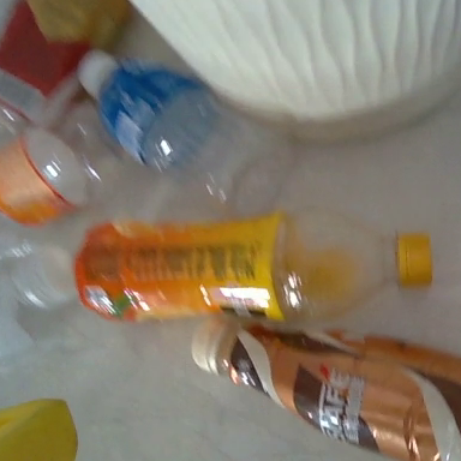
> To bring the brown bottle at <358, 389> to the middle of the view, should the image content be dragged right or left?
left
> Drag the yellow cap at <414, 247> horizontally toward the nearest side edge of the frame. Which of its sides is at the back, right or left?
left
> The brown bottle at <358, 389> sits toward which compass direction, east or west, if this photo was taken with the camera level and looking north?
east
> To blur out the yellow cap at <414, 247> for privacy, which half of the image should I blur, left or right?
right
